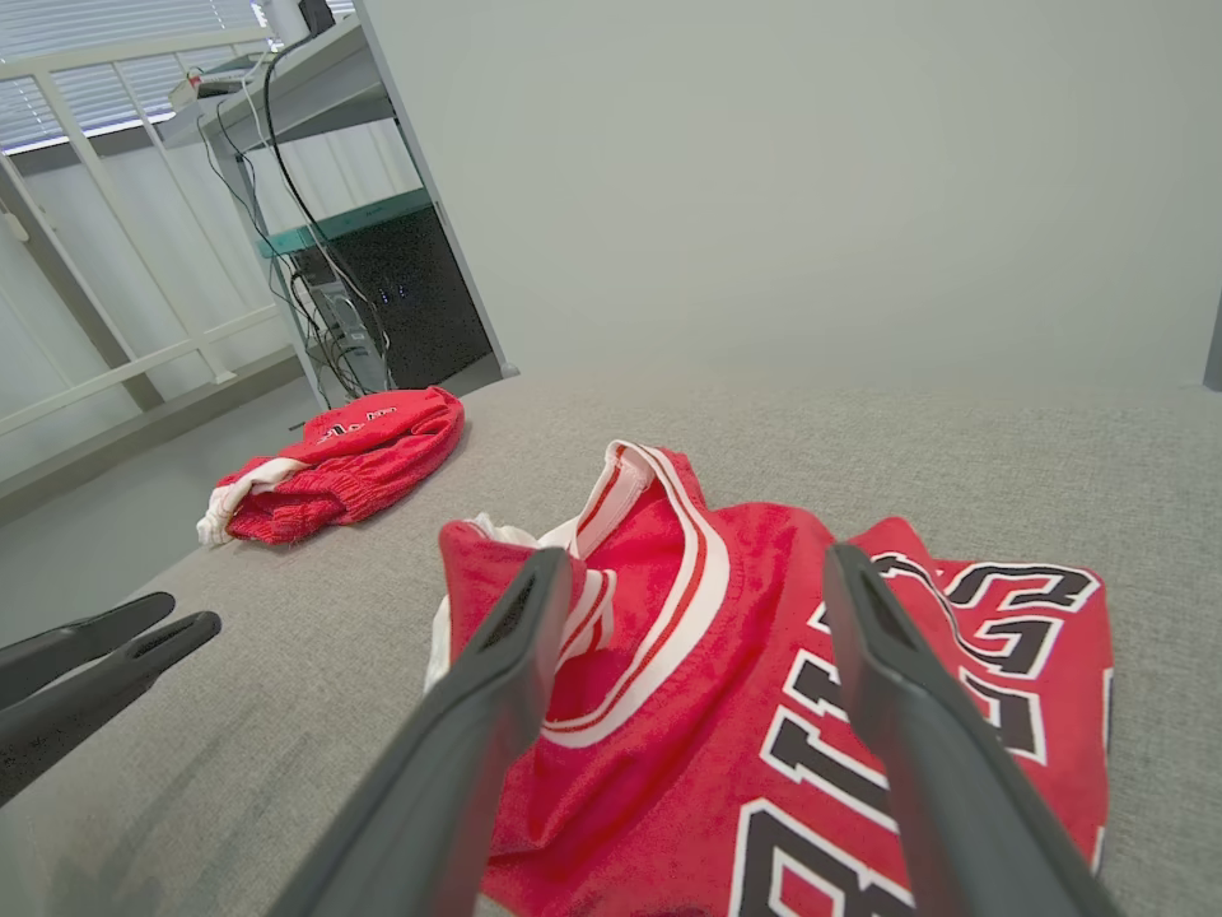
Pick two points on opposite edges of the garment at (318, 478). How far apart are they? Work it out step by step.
True span ≈ 20.7 cm
Edge pixels: (199, 538), (461, 407)
Span in pixels = √((461 − 199)² + (538 − 407)²) = 293 px
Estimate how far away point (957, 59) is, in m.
0.525
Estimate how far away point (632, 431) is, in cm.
42.0
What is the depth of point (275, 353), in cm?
173.7
